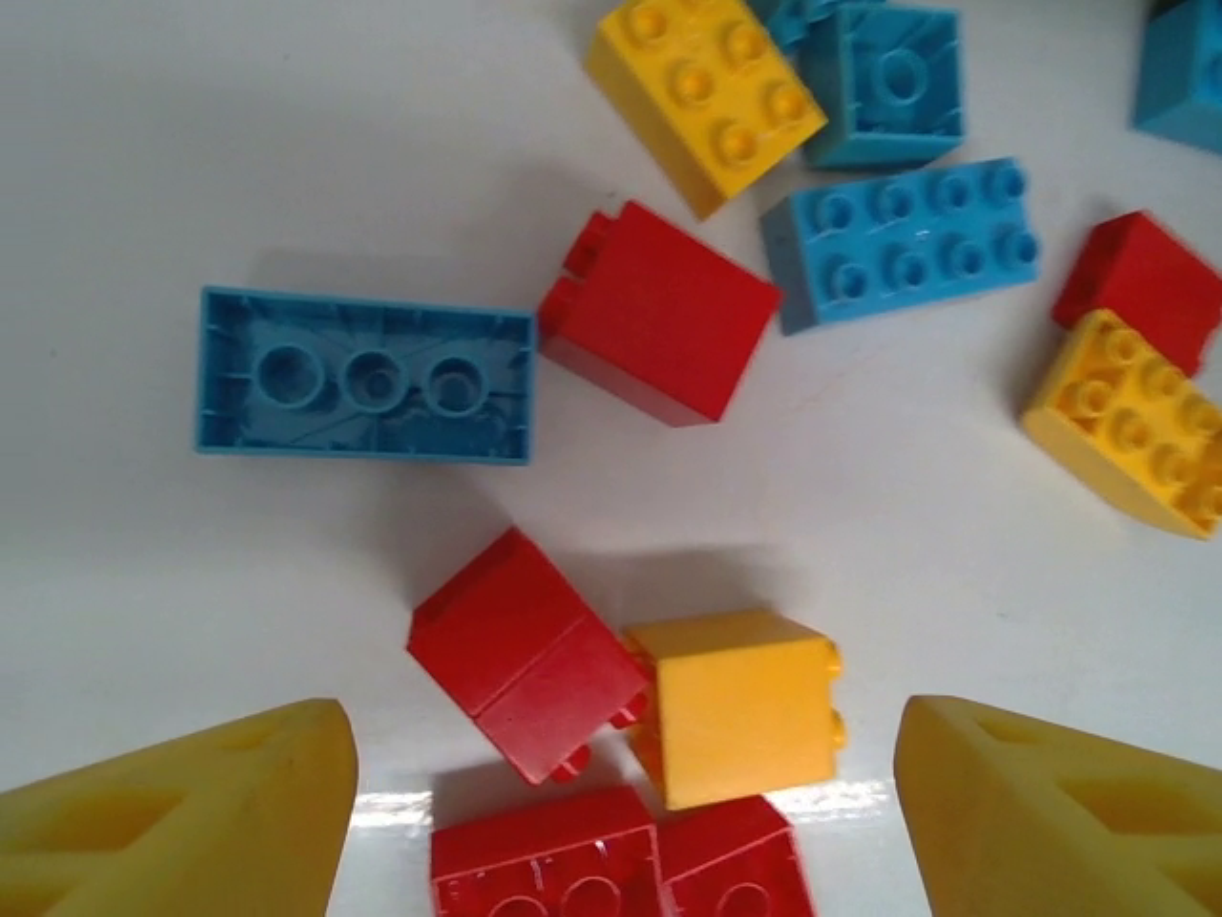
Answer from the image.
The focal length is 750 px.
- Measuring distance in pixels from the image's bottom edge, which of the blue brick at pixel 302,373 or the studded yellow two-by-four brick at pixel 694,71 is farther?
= the studded yellow two-by-four brick
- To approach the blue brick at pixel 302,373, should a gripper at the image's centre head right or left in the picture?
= left
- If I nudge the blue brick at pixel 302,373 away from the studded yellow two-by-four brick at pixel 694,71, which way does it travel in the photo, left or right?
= left
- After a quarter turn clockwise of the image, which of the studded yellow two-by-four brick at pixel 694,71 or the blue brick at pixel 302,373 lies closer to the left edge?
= the blue brick
